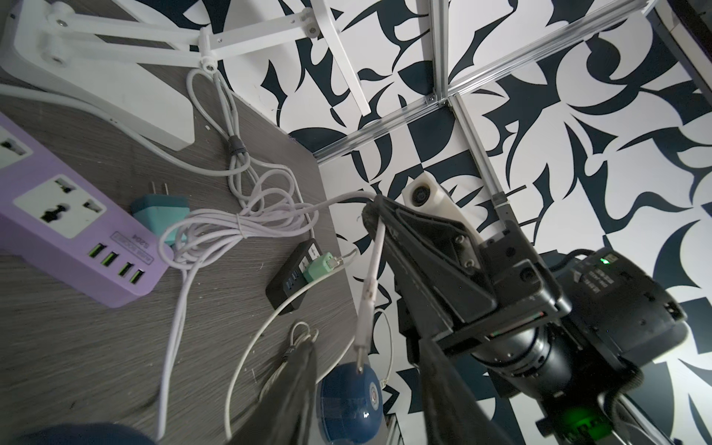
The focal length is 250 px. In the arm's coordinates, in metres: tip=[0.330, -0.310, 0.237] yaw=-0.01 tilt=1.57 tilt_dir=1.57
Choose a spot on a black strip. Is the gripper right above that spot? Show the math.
Black strip: pixel (297, 273)
Going straight down, the gripper lands: below the image
Offset right in the image ≈ 0.118 m
Offset up in the image ≈ 0.269 m
Image right, in the arm's axes = (cos(yaw), sin(yaw)) = (cos(-0.01), sin(-0.01)) = (1.000, -0.010)
Image up, in the arm's axes = (-sin(yaw), cos(yaw)) = (0.010, 1.000)
Move = offset right × image right + offset up × image up = 0.118 × (1.000, -0.010) + 0.269 × (0.010, 1.000) = (0.121, 0.268) m
Target = tip + move = (0.330, -0.310) + (0.121, 0.268) = (0.451, -0.042) m
Length of the move = √(0.121² + 0.268²) = 0.294 m
Lined up (within 0.02 m)? 0.294 ≥ 0.02, so no
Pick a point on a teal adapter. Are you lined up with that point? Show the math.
Teal adapter: pixel (162, 208)
Going straight down, the gripper lands: below the image
Offset right in the image ≈ -0.069 m
Offset up in the image ≈ 0.153 m
Image right, in the arm's axes = (cos(yaw), sin(yaw)) = (cos(-0.01), sin(-0.01)) = (1.000, -0.010)
Image up, in the arm's axes = (-sin(yaw), cos(yaw)) = (0.010, 1.000)
Move = offset right × image right + offset up × image up = -0.069 × (1.000, -0.010) + 0.153 × (0.010, 1.000) = (-0.067, 0.154) m
Target = tip + move = (0.330, -0.310) + (-0.067, 0.154) = (0.263, -0.156) m
Length of the move = √((-0.067)² + 0.154²) = 0.168 m
Lined up (within 0.02 m)? 0.168 ≥ 0.02, so no
